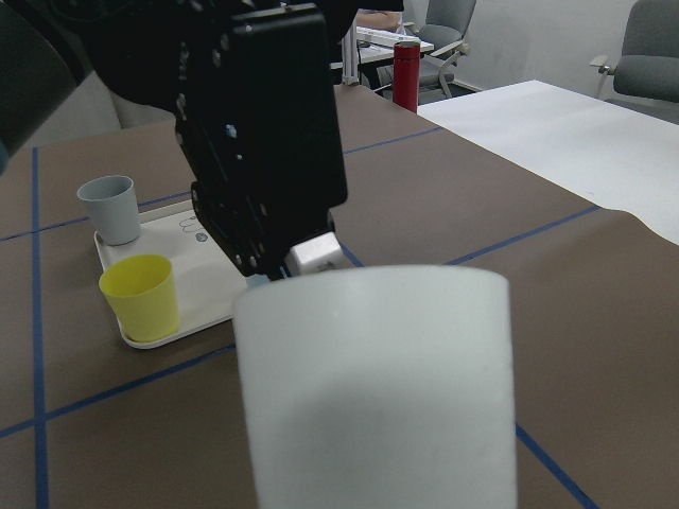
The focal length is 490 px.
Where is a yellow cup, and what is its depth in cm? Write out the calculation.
Location: (133, 299)
Endpoints: (132, 257), (147, 342)
Apparent span = √((147 − 132)² + (342 − 257)²) = 86 px
Actual span ≈ 9.8 cm
Distance = focal length × actual span / apparent span = 490 × 9.8 / 86 = 55.8 cm
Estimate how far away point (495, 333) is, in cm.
15.0
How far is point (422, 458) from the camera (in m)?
0.134
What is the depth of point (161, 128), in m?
1.132
